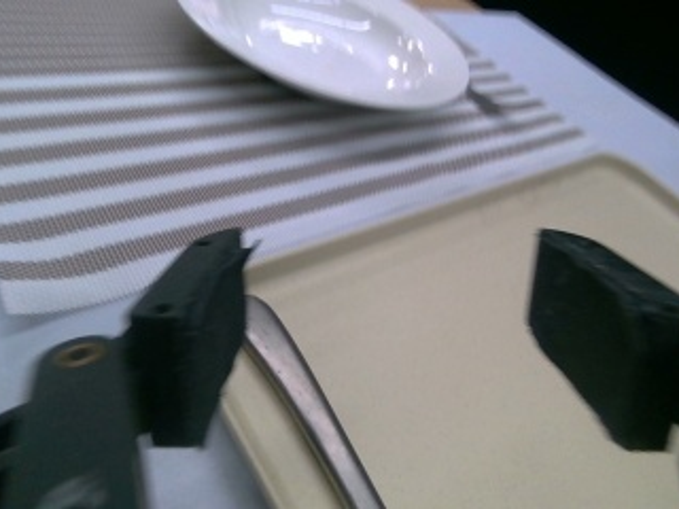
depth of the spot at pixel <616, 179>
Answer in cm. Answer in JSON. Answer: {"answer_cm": 37.1}
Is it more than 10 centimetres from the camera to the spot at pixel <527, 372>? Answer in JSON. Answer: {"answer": true}
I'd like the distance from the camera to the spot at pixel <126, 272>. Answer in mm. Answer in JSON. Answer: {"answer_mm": 181}
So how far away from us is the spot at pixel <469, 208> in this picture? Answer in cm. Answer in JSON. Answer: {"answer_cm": 27.4}
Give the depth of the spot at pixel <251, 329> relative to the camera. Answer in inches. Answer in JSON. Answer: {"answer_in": 6.8}
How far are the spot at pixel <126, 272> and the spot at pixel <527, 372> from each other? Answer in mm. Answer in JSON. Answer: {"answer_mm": 177}
